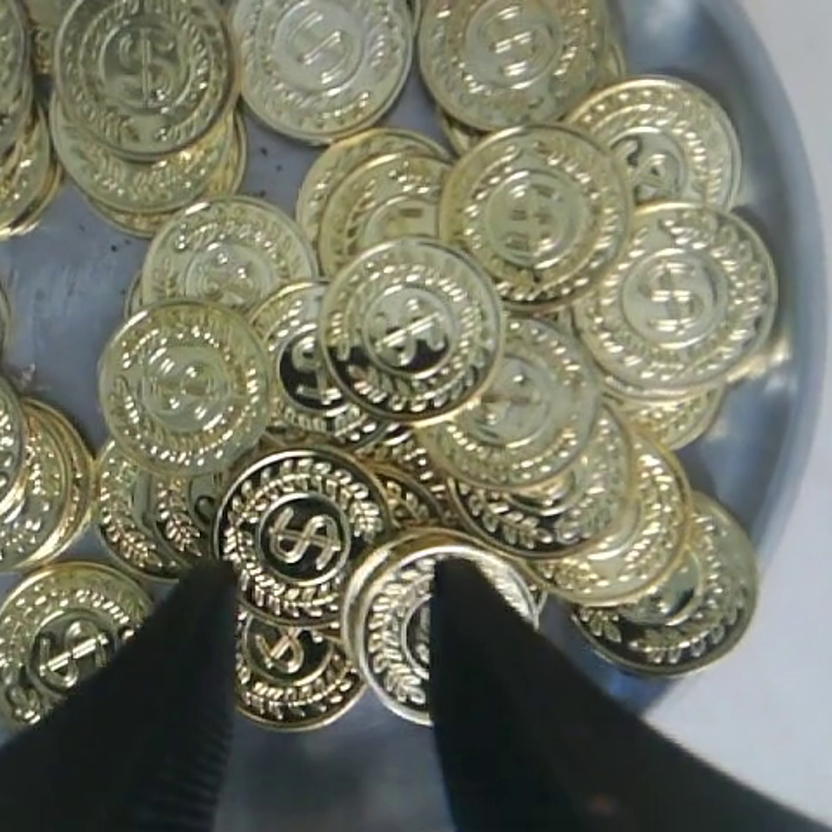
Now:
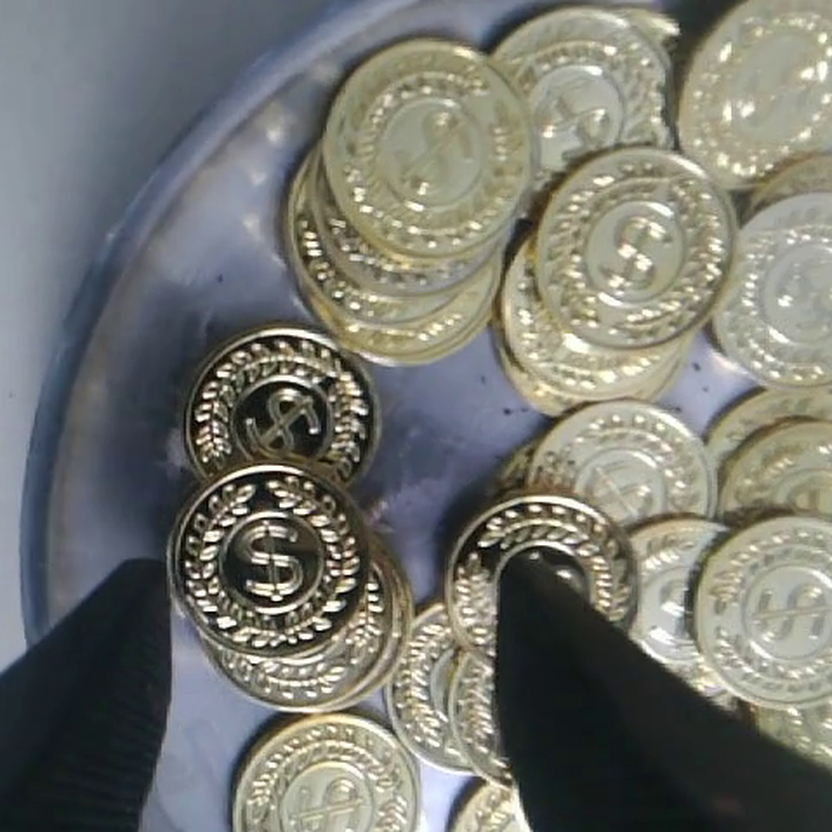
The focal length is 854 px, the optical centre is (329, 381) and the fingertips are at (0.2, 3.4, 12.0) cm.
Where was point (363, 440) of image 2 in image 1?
out of view
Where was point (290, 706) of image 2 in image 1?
[7, 567]
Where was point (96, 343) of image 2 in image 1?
out of view
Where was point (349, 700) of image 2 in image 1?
[59, 546]
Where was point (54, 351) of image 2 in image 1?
out of view
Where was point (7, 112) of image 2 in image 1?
out of view
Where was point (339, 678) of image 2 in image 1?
[37, 527]
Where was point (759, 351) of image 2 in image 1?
[300, 112]
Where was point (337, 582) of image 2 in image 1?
out of view
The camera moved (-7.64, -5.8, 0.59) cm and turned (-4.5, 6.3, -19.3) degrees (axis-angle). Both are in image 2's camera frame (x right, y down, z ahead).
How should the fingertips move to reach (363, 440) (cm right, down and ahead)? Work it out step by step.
Same point in image 1: out of view, so can't triangulate
Depth by eye ≈ 14.6 cm
Right of the camera = (x − centre x) × depth ÷ focal length = (363 − 329) × 14.6 ÷ 854 = 0.6 cm
Down from the camera = (y − centre y) × depth ÷ focal length = (440 − 381) × 14.6 ÷ 854 = 1.0 cm
Offset = (right, down, depth) − fingertips = (0.6, 1.0, 14.6) − (0.2, 3.4, 12.0) = (0.4, -2.4, 2.6) cm
Would the fingertips close on that exact spot? no
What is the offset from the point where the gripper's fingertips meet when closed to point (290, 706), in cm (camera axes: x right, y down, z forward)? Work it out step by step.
Same point in image 1: (7, 567)
Lens distortion: small
With the camera's turn undone = (7, 567) rotated by (4.5, -6.3, 19.3) degrees = (-135, 370)
Disparity in x = -135 − 290 = -425 px
Pixels from centre = -135 − 329 = -464 px
Depth = (focal length × move right − pixels from centre × move ahead) ÷ disparity = (854 × (-7.64) − (-464) × 0.59) ÷ (-425) = (-6524.56 − (-273.76)) ÷ (-425) = -6250.8 ÷ (-425) = 14.7 cm
Right of the camera = (x − centre x) × depth ÷ focal length = (290 − 329) × 14.7 ÷ 854 = -0.7 cm
Down from the camera = (y − centre y) × depth ÷ focal length = (706 − 381) × 14.7 ÷ 854 = 5.6 cm
Offset = (right, down, depth) − fingertips = (-0.7, 5.6, 14.7) − (0.2, 3.4, 12.0) = (-0.9, 2.2, 2.7) cm
Would the fingertips close on that exact spot? no
